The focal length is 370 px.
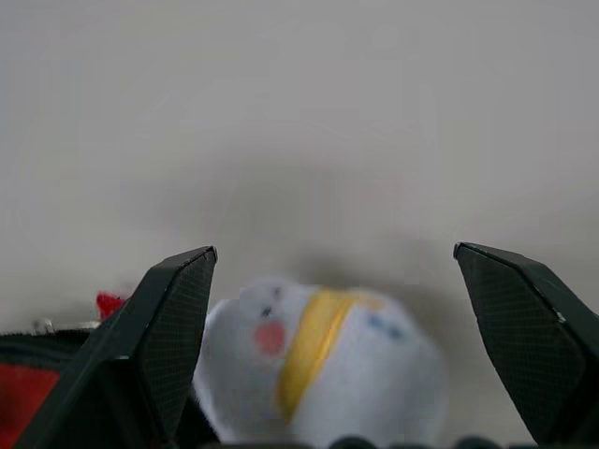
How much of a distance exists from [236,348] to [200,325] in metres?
0.023

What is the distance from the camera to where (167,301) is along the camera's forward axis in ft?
0.228

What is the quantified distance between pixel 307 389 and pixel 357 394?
14mm

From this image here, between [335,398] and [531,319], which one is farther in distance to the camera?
[335,398]

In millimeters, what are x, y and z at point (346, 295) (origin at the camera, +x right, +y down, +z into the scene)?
(16, 22, 116)

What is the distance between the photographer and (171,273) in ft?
0.253

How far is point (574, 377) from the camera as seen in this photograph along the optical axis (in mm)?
61

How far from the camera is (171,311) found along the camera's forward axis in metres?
0.071

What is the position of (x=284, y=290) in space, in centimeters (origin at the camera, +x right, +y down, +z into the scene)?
(-0.4, 2.1, 11.8)

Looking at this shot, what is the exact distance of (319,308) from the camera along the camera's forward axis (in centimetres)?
11.2

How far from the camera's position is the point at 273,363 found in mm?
106

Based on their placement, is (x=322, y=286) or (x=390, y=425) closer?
(x=390, y=425)

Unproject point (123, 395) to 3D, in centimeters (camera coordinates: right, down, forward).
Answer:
(-2.8, 2.8, 6.0)

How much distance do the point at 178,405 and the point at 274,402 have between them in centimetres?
3.6

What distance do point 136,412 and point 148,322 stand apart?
15mm

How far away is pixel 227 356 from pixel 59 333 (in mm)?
83

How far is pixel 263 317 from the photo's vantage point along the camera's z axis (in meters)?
0.112

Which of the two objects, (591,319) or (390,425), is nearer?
(591,319)

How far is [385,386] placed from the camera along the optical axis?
4.07 inches

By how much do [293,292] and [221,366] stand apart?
0.101ft

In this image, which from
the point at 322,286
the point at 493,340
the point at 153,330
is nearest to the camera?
the point at 153,330

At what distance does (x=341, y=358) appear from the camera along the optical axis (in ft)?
0.344

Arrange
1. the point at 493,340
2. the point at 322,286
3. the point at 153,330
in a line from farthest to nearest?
the point at 322,286 > the point at 493,340 > the point at 153,330
